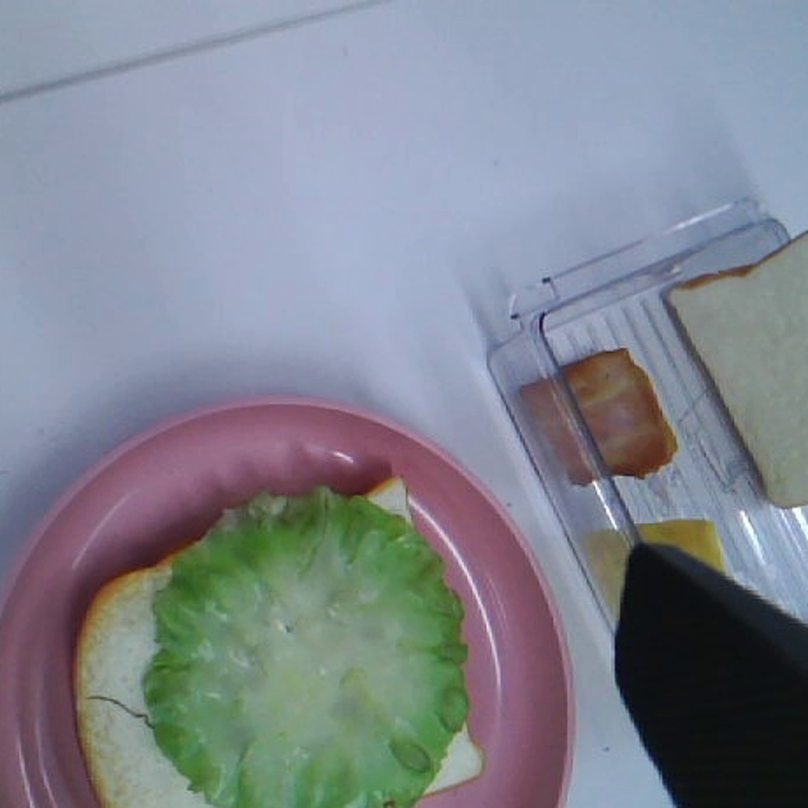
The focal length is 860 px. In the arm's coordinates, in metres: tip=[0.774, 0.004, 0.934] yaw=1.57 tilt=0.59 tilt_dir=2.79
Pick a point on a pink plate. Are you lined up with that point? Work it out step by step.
Pink plate: pixel (162, 487)
Spot straight below the gripper: (158, 570)
Gap right in the picture ≈ 0.001 m
Gap up in the picture ≈ 0.029 m
Picture right, in the arm's axes = (cos(yaw), sin(yaw)) = (cos(1.57), sin(1.57)) = (0.001, 1.000)
Picture up, in the arm's axes = (-sin(yaw), cos(yaw)) = (-1.000, 0.001)
Move = gap right × picture right + gap up × picture up = 0.001 × (0.001, 1.000) + 0.029 × (-1.000, 0.001) = (-0.029, 0.001) m
Goal = tip + move = (0.774, 0.004) + (-0.029, 0.001) = (0.745, 0.005) m
Distance to move = √((-0.029)² + 0.001²) = 0.029 m
Lined up (within 0.02 m)? 0.029 ≥ 0.02, so no
